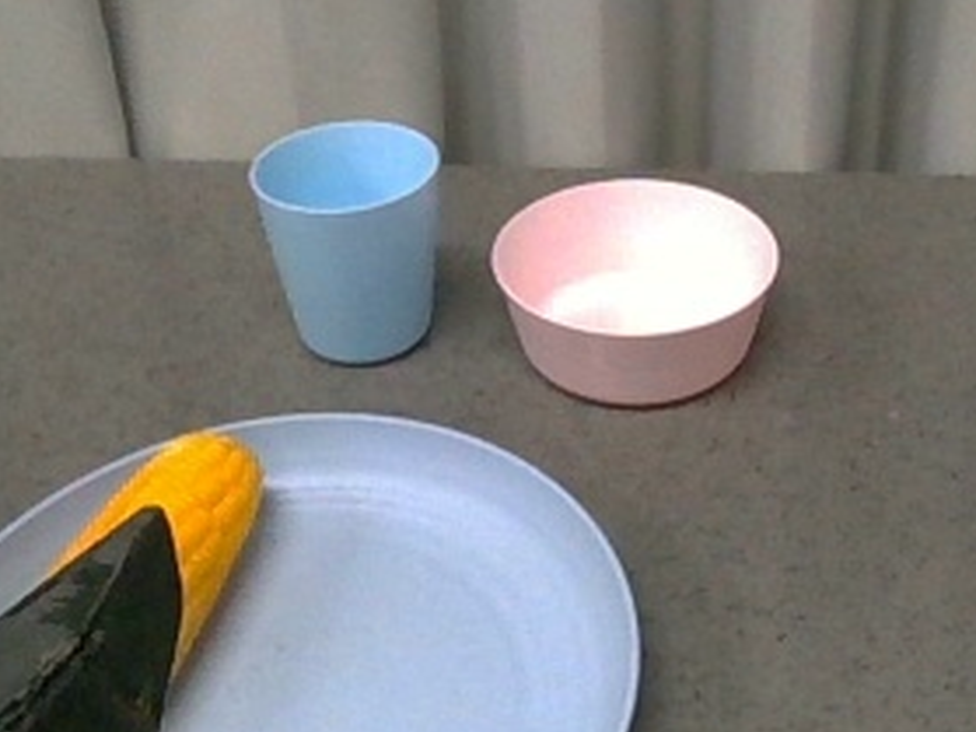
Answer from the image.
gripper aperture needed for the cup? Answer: Just about 2.6 in.
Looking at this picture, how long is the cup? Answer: close to 4.1 in
